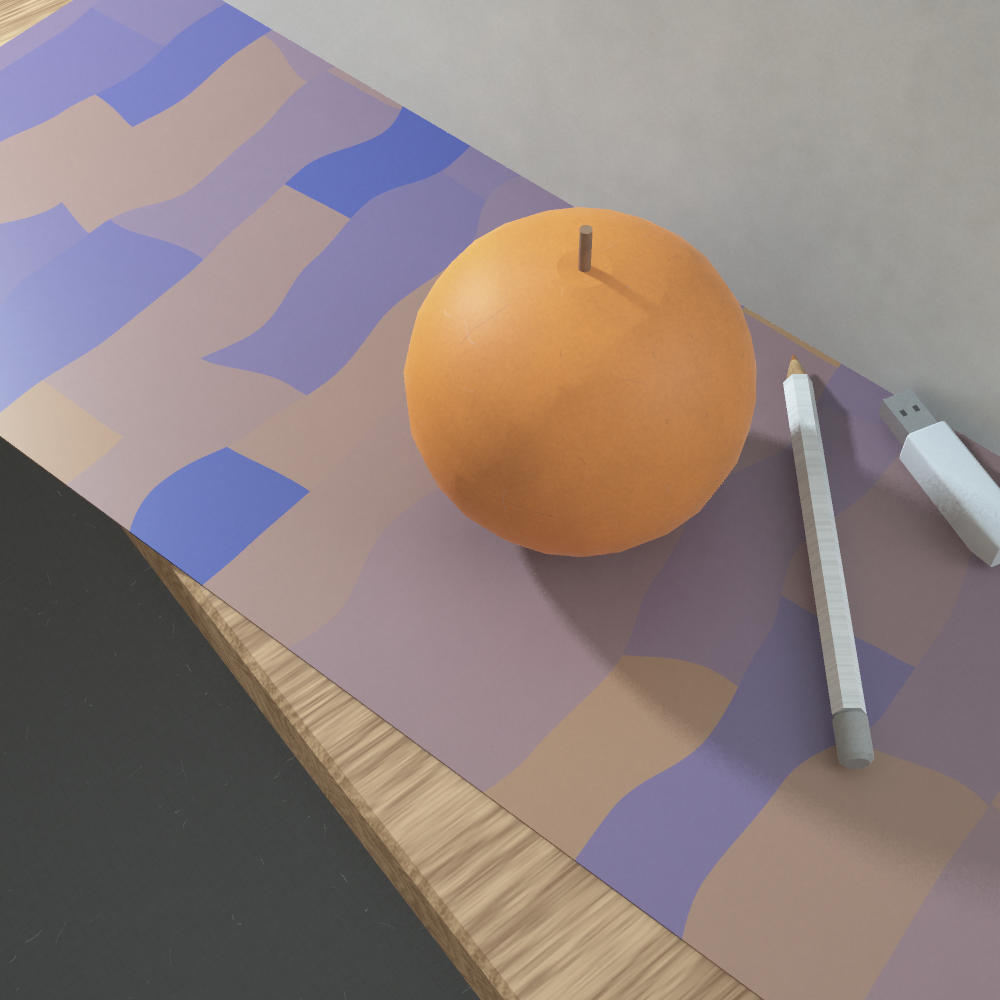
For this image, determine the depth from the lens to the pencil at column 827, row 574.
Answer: 29.7 cm
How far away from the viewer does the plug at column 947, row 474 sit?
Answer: 30.8 cm
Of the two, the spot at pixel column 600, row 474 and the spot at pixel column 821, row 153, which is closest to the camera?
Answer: The spot at pixel column 600, row 474
